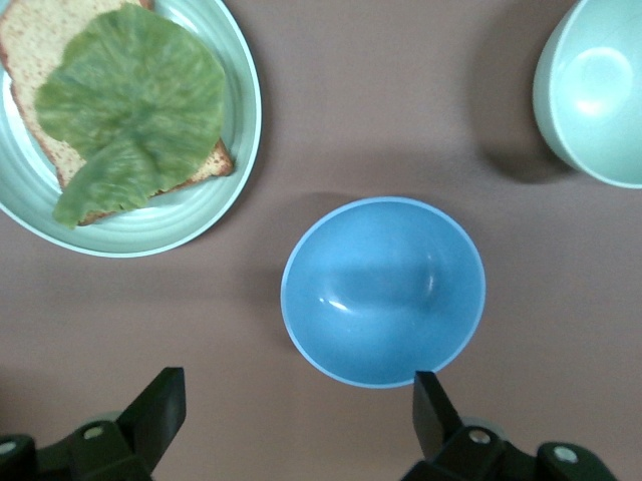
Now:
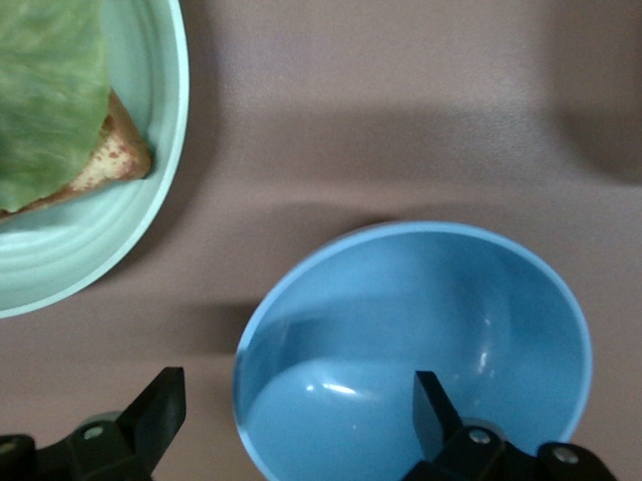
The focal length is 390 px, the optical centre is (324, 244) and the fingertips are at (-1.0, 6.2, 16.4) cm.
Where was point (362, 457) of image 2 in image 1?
[354, 351]
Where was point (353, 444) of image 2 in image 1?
[348, 341]
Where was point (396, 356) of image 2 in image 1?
[376, 290]
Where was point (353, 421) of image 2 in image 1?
[348, 327]
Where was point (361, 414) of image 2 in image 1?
[353, 324]
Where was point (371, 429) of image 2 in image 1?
[359, 334]
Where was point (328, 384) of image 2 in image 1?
[333, 302]
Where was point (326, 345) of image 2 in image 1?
[333, 277]
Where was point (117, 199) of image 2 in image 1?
[210, 189]
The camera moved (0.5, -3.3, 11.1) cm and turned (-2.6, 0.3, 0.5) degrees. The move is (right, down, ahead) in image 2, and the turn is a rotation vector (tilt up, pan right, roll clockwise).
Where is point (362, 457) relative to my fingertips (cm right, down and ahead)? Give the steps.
Match in image 1: (354, 351)
Lens distortion: small
Corrected for the turn = (354, 351) rotated by (2.6, -0.3, -0.5) degrees = (352, 332)
Shift in y = 332 - 457 = -125 px
Pixels from centre = 332 - 244 = 88 px
Depth = (focal length · move down - pixels from centre · move ahead) / shift = (390 · (-3.3) - 88 · 11.1) / (-125) = (-1287 - 976.8) / (-125) = -2263.8 / (-125) = 18.1 cm
Right of the camera = (x - centre x) · depth / focal length = (362 - 324) · 18.1 / 390 = 1.8 cm
Down from the camera = (y - centre y) · depth / focal length = (457 - 244) · 18.1 / 390 = 9.9 cm
Offset = (right, down, depth) - fingertips = (1.8, 9.9, 18.1) - (-1.0, 6.2, 16.4) = (2.8, 3.7, 1.7) cm
Between the fingers? no
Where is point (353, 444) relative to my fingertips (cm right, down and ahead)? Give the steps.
Match in image 1: (348, 341)
Lens distortion: small
Corrected for the turn = (348, 341) rotated by (2.6, -0.3, -0.5) degrees = (346, 322)
Shift in y = 322 - 444 = -122 px
Pixels from centre = 322 - 244 = 78 px
Depth = (focal length · move down - pixels from centre · move ahead) / shift = (390 · (-3.3) - 78 · 11.1) / (-122) = (-1287 - 865.8) / (-122) = -2152.8 / (-122) = 17.6 cm
Right of the camera = (x - centre x) · depth / focal length = (353 - 324) · 17.6 / 390 = 1.3 cm
Down from the camera = (y - centre y) · depth / focal length = (444 - 244) · 17.6 / 390 = 9.0 cm
Offset = (right, down, depth) - fingertips = (1.3, 9.0, 17.6) - (-1.0, 6.2, 16.4) = (2.3, 2.8, 1.2) cm
Between the fingers? no
